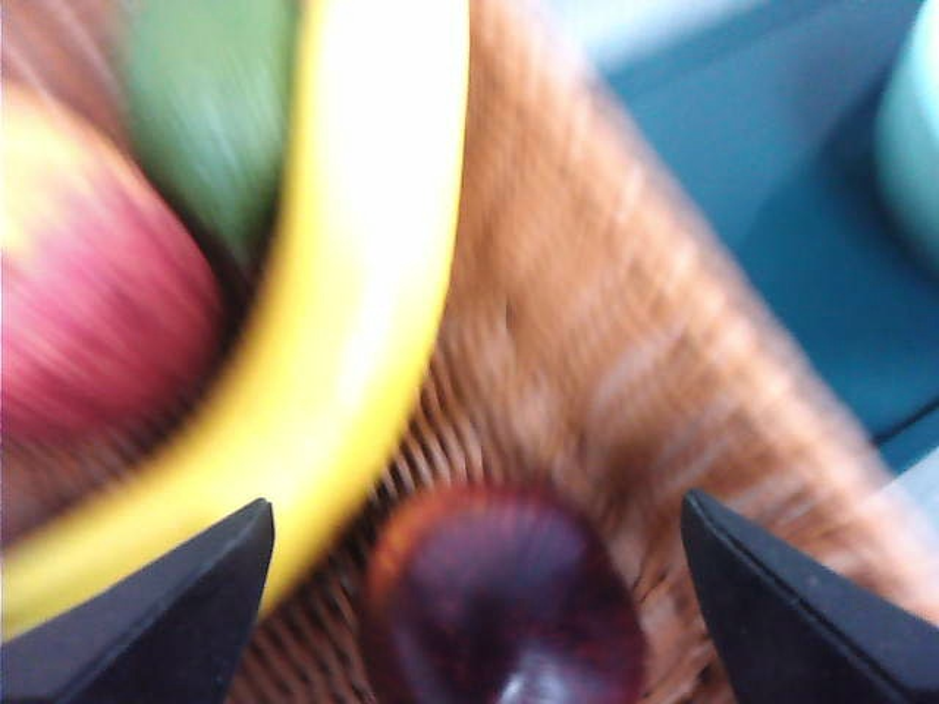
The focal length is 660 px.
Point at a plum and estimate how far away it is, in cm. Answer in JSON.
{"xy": [506, 602], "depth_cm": 12.5}
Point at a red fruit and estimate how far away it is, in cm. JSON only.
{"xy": [96, 310], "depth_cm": 14.3}
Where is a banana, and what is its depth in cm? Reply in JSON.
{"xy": [346, 294], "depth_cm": 15.2}
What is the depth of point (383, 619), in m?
0.130
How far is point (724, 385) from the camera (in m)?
0.146
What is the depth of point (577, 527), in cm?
14.1
